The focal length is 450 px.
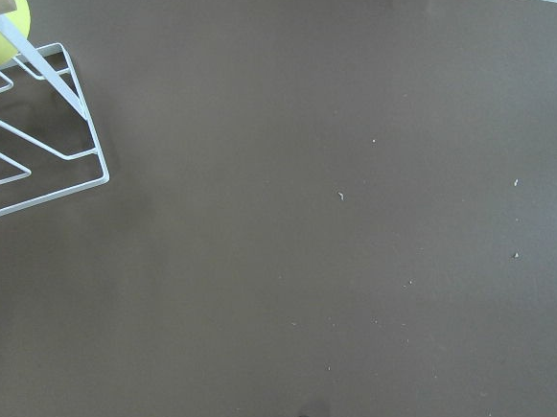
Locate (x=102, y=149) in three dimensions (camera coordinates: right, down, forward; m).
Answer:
(-0.158, -0.053, 0.399)

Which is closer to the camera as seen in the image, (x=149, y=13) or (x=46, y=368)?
(x=46, y=368)

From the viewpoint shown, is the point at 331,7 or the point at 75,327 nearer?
the point at 75,327

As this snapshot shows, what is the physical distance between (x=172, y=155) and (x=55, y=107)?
11.1cm

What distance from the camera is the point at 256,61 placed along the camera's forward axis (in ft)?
1.400

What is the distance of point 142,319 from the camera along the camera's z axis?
15.05 inches

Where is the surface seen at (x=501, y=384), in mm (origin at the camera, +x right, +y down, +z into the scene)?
(205, 162, 409)

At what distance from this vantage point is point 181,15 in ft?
1.394

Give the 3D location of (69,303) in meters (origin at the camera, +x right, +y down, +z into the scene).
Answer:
(-0.177, 0.080, 0.377)

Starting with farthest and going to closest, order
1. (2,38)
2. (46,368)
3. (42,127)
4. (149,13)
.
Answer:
1. (149,13)
2. (42,127)
3. (46,368)
4. (2,38)

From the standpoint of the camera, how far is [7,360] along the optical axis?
14.40 inches

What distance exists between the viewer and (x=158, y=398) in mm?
375

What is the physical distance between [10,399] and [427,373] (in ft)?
1.163

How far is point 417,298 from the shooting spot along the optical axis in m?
0.412

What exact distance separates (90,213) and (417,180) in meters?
0.302

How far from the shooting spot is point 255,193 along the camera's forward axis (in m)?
0.409

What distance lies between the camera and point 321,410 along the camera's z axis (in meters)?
0.388

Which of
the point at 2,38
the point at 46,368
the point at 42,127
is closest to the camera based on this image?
the point at 2,38

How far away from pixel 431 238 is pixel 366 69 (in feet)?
0.577

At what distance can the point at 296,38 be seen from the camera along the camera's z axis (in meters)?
0.435

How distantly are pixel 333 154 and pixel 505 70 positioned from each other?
0.205m

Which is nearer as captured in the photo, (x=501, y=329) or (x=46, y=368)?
(x=46, y=368)

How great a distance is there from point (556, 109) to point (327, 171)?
9.88 inches
